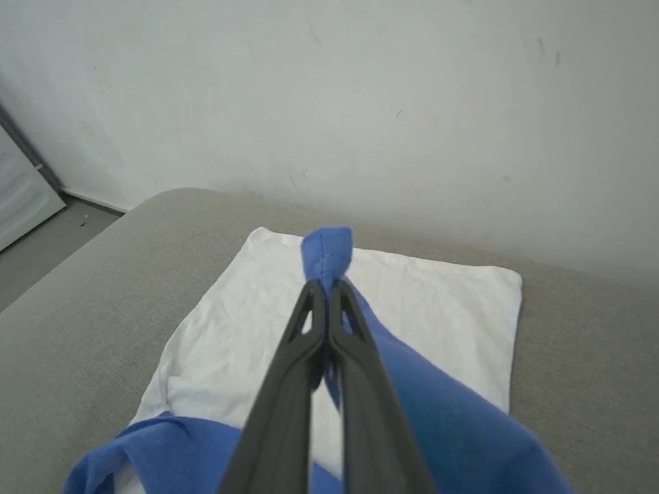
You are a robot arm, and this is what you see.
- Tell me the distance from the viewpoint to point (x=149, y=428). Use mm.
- About 284 mm.
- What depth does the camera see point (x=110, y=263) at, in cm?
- Somewhere near 53.6 cm.
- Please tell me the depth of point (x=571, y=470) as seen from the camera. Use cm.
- Roughly 23.7 cm from the viewpoint.
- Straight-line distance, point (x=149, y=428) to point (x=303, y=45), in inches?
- Estimated: 19.5 in.
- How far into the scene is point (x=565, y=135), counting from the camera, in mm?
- Depth: 385 mm.
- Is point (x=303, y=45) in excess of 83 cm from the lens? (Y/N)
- N
